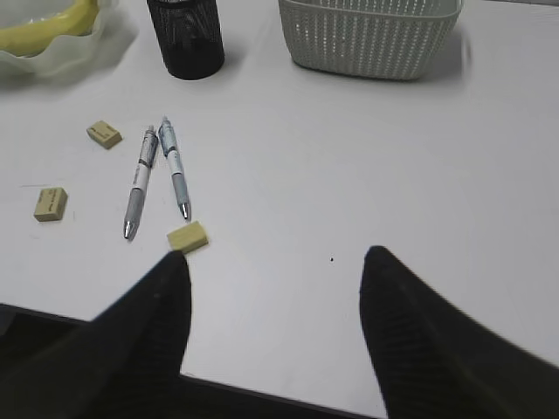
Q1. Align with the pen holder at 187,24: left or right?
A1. left

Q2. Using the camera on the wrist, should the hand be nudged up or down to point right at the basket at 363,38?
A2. up

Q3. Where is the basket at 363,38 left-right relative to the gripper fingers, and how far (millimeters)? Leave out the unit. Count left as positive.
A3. -99

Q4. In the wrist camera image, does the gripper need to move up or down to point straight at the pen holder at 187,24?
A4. up

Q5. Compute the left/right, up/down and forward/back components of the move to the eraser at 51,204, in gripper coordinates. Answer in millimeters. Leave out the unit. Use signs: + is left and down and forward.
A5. 198, 96, 255

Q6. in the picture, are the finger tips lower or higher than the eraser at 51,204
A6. Lower.

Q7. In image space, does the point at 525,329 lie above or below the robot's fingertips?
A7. Below.

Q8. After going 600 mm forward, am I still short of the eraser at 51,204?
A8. No.

